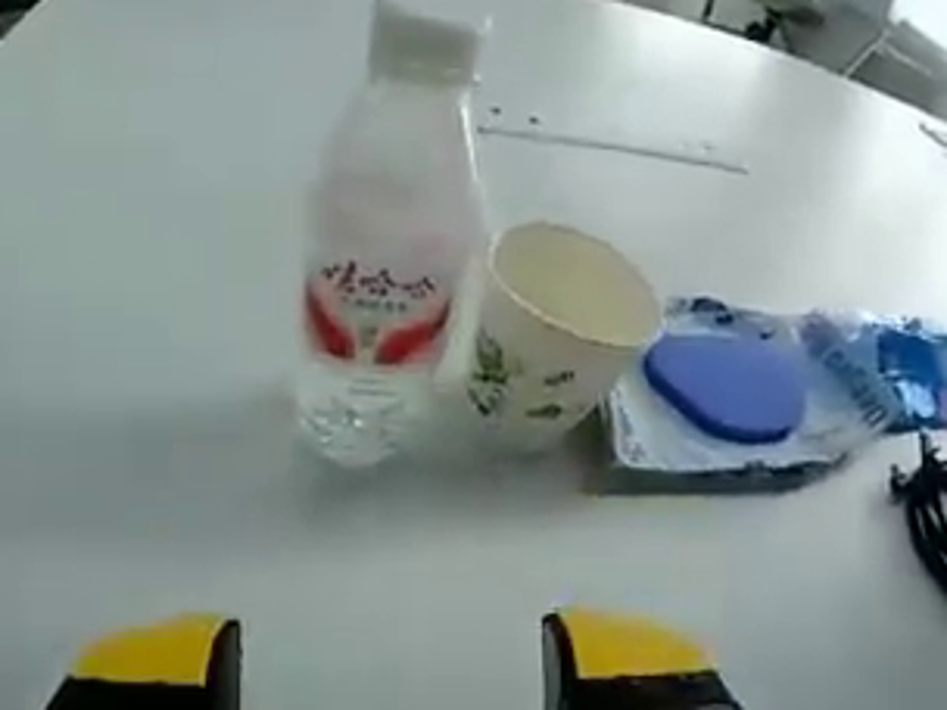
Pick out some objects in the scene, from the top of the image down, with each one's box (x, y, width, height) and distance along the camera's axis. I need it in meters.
- clear plastic bottle: [296, 0, 187, 467]; 0.178 m
- paper cup: [464, 224, 196, 224]; 0.270 m
- blue oval object: [645, 333, 162, 112]; 0.312 m

